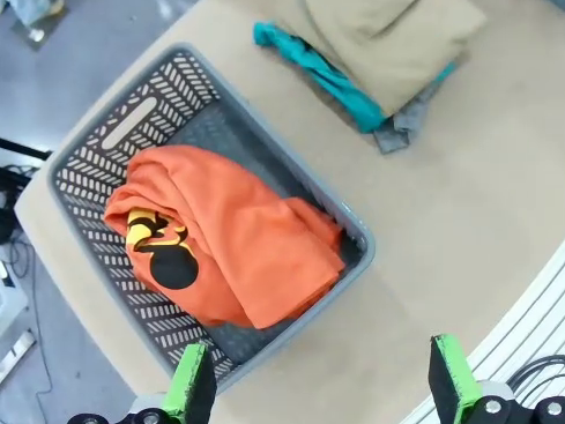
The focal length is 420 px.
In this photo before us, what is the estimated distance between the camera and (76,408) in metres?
1.453

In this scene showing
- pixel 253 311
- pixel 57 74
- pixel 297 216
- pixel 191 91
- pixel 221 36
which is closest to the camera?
pixel 253 311

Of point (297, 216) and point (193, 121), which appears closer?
point (297, 216)

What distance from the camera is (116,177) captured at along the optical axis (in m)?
0.518

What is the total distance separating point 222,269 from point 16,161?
70.68 inches

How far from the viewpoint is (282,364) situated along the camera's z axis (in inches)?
18.37

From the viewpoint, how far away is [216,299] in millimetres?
407

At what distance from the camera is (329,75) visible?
46.1cm

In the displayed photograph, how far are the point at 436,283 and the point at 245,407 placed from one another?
27.0 cm

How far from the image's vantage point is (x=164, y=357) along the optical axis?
36.5 cm

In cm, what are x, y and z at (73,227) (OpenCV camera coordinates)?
(-22.2, 1.6, 40.5)

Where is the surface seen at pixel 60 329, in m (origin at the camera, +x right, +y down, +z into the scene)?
(-0.925, 0.484, 1.521)

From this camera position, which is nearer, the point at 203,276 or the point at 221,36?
the point at 203,276

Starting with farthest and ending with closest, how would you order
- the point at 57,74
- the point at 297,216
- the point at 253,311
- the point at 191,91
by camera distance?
the point at 57,74
the point at 191,91
the point at 297,216
the point at 253,311

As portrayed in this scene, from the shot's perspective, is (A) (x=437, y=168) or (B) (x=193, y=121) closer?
(A) (x=437, y=168)

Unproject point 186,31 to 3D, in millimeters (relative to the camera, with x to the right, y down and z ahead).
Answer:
(-143, -262, 562)

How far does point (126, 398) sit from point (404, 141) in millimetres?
1451

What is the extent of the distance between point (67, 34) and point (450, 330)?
206.8cm

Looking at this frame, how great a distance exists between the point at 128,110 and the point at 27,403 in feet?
5.729

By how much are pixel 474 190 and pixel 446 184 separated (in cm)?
3.5

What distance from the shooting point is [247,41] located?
21.25 inches

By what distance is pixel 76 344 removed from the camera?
1.498 metres

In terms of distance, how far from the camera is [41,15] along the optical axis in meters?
1.677
